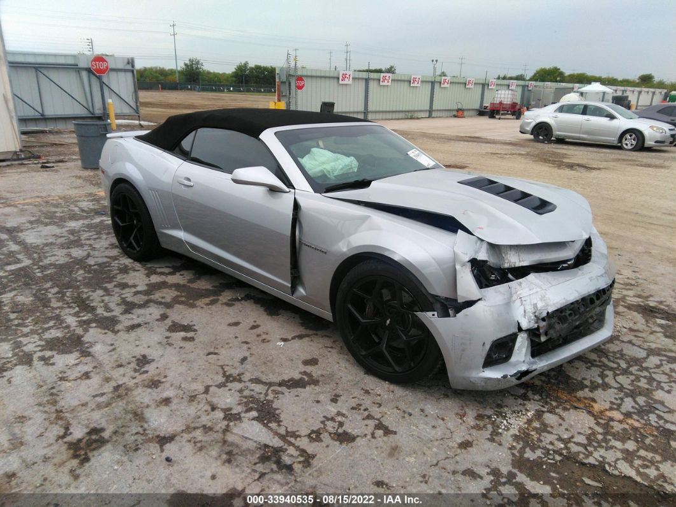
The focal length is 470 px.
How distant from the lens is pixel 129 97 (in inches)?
671

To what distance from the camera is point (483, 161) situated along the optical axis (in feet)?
38.9

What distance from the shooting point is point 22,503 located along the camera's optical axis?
1958 mm

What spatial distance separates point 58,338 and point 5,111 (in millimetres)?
8574

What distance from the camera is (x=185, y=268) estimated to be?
4547 mm

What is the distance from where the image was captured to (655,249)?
5.35 meters

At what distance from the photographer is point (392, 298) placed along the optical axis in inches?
104

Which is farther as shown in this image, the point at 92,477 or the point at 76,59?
the point at 76,59

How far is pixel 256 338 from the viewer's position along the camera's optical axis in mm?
3277

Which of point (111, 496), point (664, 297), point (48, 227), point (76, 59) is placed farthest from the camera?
point (76, 59)

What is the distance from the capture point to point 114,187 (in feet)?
15.2

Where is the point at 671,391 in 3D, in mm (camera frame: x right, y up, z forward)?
(1950, -810, 2762)

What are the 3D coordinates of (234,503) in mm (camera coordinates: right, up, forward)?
(-434, -1046, 1976)

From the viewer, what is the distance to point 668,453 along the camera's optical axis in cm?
230

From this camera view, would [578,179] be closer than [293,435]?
No

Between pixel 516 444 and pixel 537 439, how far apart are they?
0.13 m

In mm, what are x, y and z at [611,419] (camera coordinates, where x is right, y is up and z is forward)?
(1462, -888, 2519)

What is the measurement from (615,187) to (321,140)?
773cm

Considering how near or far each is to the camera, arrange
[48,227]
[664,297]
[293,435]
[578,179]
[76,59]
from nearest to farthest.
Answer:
[293,435] < [664,297] < [48,227] < [578,179] < [76,59]

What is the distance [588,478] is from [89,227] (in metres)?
5.55

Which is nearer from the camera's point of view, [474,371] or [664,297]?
[474,371]

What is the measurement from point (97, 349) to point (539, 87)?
39545mm

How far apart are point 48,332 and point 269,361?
5.27ft
